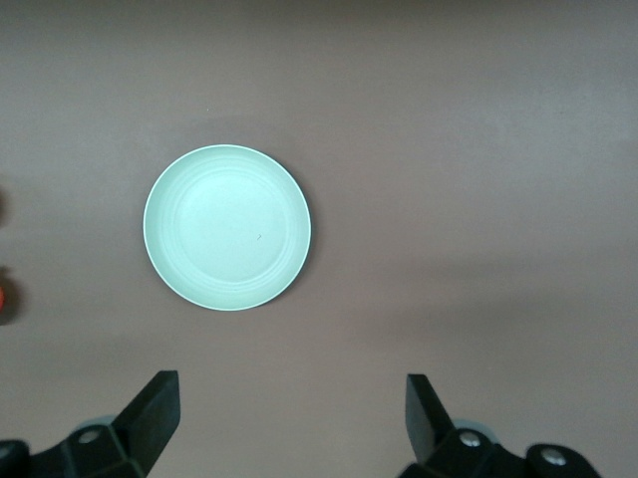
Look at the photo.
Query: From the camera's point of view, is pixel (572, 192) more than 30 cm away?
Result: yes
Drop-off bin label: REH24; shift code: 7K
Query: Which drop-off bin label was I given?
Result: The drop-off bin label is REH24.
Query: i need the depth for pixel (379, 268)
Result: Depth: 55.7 cm.
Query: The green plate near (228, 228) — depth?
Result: Close to 54.2 cm.
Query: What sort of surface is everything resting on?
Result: It's a plain, smooth, greyish-beige surface.
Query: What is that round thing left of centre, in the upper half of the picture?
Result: It's a pale mint-green plate.
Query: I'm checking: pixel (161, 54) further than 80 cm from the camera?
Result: no
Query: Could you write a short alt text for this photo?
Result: A round pale mint item lies on a plain surface, with two dark gripper fingers reaching in from below.
